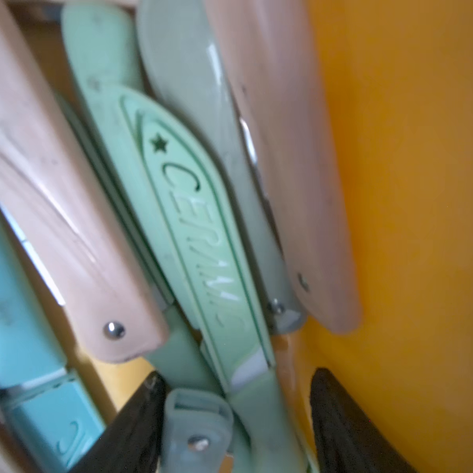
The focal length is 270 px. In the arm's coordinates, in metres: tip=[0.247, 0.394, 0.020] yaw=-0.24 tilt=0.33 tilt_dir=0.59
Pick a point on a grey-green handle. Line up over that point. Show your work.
Grey-green handle: at (197, 430)
Where the gripper would land: (234, 386)
Gap right in the picture ≈ -0.015 m
Gap up in the picture ≈ -0.001 m
Picture right, in the arm's axes = (cos(yaw), sin(yaw)) = (cos(-0.24), sin(-0.24)) = (0.971, -0.238)
Picture up, in the arm's axes = (-sin(yaw), cos(yaw)) = (0.238, 0.971)
Move = gap right × picture right + gap up × picture up = -0.015 × (0.971, -0.238) + (-0.001) × (0.238, 0.971) = (-0.015, 0.003) m
New position = tip + move = (0.247, 0.394) + (-0.015, 0.003) = (0.232, 0.397) m
Length of the move = √((-0.015)² + 0.003²) = 0.015 m
Lined up before moving (within 0.02 m)? 0.015 < 0.02, so yes
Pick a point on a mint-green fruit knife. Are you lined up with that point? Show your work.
Mint-green fruit knife: at (201, 229)
Where the gripper would land: (234, 386)
Gap right in the picture ≈ -0.013 m
Gap up in the picture ≈ 0.057 m
Picture right, in the arm's axes = (cos(yaw), sin(yaw)) = (cos(-0.24), sin(-0.24)) = (0.971, -0.238)
Picture up, in the arm's axes = (-sin(yaw), cos(yaw)) = (0.238, 0.971)
Move = gap right × picture right + gap up × picture up = -0.013 × (0.971, -0.238) + 0.057 × (0.238, 0.971) = (0.001, 0.058) m
New position = tip + move = (0.247, 0.394) + (0.001, 0.058) = (0.248, 0.452) m
Length of the move = √(0.001² + 0.058²) = 0.058 m
Lined up (within 0.02 m)? 0.058 ≥ 0.02, so no
